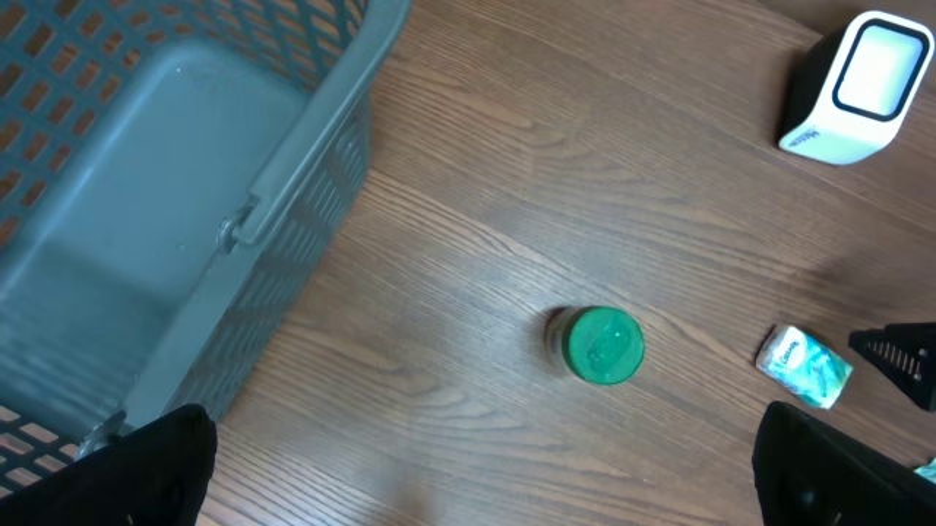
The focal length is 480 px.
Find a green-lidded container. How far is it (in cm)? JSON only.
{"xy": [593, 333], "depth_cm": 39.4}
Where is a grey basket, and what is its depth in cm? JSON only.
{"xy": [186, 110], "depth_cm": 46.8}
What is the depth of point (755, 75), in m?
0.53
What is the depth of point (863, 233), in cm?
51.7
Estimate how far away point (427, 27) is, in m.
0.50
